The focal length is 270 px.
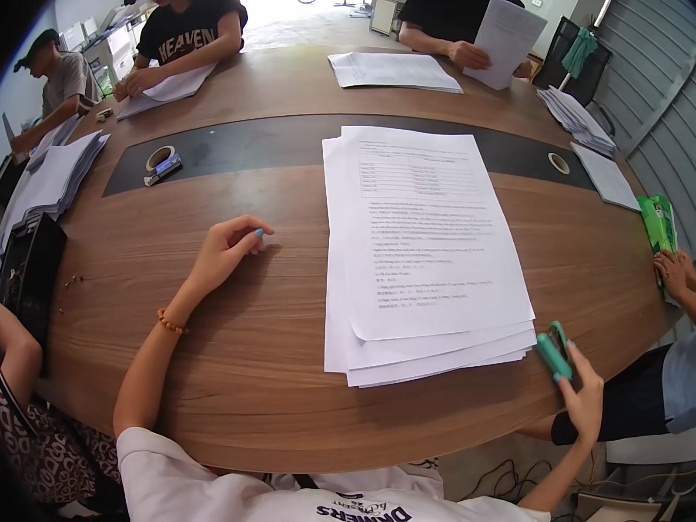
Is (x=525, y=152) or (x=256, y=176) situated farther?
(x=525, y=152)

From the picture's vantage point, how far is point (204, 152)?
1.381ft

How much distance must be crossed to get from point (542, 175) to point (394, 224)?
0.437 meters

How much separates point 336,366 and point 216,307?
0.592 ft

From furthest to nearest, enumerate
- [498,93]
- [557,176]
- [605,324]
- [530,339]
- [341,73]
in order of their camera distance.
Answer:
[498,93] → [341,73] → [557,176] → [605,324] → [530,339]

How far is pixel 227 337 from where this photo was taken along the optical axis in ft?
0.963

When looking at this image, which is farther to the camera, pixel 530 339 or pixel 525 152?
pixel 525 152

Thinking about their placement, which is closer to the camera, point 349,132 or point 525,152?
point 349,132

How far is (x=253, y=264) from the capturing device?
13.17 inches

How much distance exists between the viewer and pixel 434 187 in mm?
326

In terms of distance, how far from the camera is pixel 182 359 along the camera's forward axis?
278 mm

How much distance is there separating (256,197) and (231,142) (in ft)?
0.533

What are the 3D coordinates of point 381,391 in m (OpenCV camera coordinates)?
(0.036, 0.146, 0.273)

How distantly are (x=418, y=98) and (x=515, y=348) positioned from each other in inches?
21.92

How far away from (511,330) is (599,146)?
2.845 ft

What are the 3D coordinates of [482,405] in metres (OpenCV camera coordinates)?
(0.160, 0.177, 0.261)

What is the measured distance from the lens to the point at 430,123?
47.7 cm

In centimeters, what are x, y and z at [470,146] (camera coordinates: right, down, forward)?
(18.5, -17.8, 35.7)

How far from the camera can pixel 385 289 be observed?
0.861 ft

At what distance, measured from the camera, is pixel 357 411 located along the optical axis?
264 mm

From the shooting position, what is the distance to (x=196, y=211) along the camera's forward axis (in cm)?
36.0

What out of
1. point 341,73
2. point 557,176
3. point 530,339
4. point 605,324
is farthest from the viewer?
point 341,73

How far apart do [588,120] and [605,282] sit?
27.18 inches
